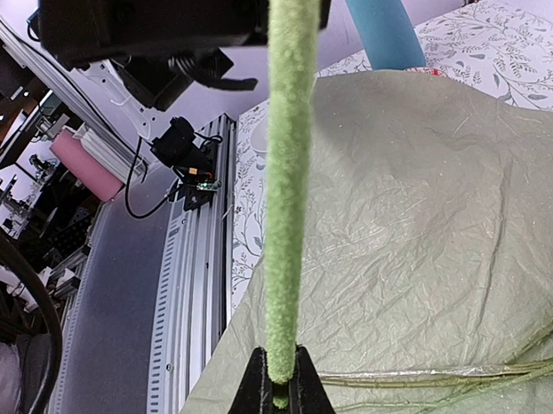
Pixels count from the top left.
Give me the direct distance from the sheet near (418, 216) to the spot near (382, 33). (Unit: cm) -> 29.5cm
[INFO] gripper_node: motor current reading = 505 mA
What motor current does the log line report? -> The log line reports a motor current of 505 mA.
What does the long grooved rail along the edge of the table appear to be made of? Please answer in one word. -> Metal
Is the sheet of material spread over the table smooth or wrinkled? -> Wrinkled
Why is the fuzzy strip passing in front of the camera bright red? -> The fuzzy strip is not red; it is light green.
